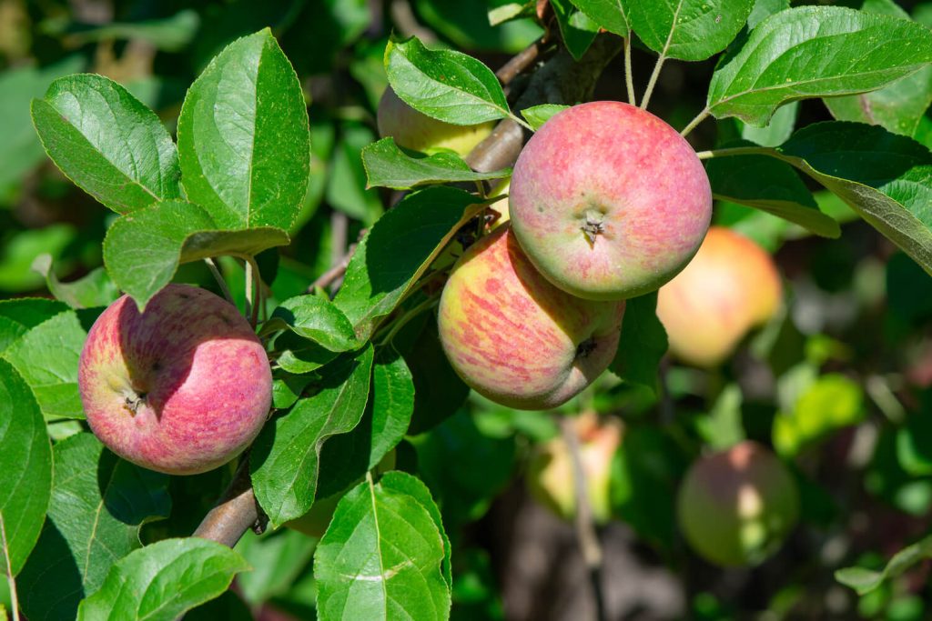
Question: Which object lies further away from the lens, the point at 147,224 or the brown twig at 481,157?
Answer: brown twig at 481,157

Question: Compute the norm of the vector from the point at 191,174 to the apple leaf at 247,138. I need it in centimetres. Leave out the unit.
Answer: 2.5

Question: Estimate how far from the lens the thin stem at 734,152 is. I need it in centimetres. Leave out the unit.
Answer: 52.1

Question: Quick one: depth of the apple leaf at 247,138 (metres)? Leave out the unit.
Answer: 0.545

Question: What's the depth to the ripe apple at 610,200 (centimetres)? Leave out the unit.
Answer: 47.8

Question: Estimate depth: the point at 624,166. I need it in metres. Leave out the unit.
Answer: 0.477

